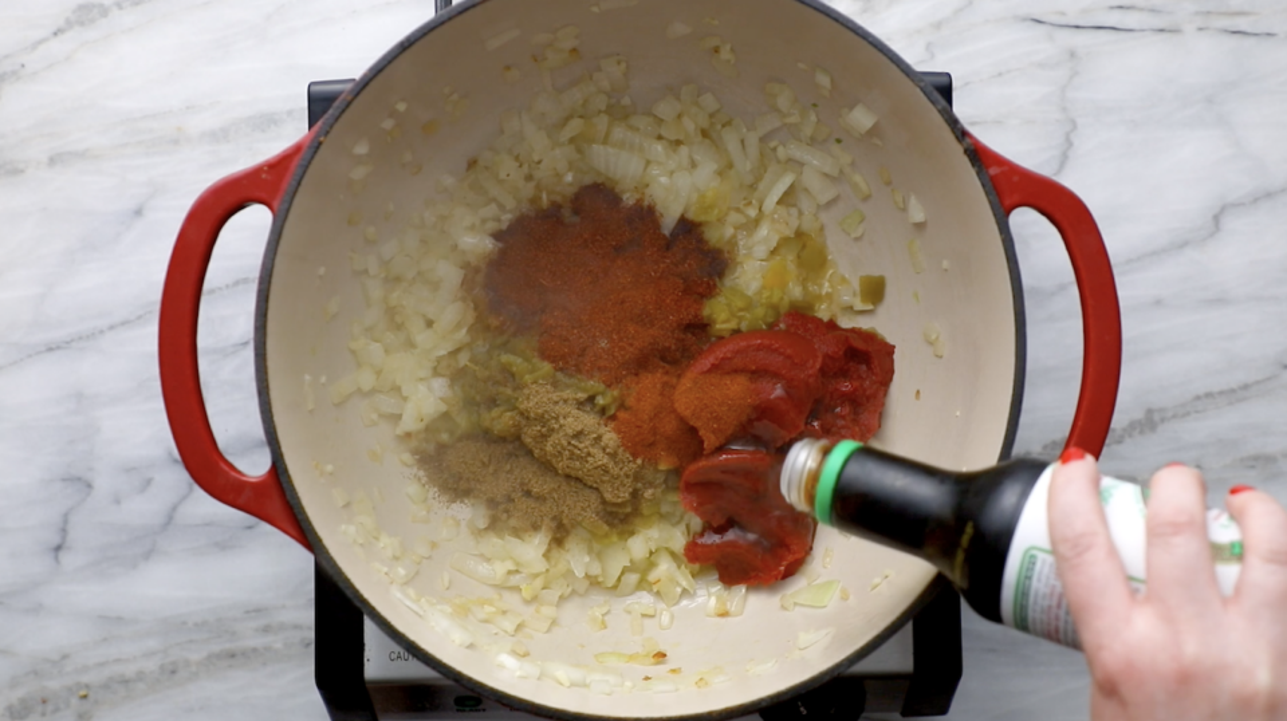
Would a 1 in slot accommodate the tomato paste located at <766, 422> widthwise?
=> no
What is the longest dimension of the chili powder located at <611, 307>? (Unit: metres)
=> Approximately 0.116 m.
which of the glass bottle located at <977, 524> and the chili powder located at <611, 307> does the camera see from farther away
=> Probably the chili powder.
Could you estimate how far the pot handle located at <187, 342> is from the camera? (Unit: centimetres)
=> It's roughly 42.5 cm from the lens.
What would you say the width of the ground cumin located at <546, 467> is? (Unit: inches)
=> My estimate is 2.2 in.
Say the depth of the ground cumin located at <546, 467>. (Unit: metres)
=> About 0.500 m.
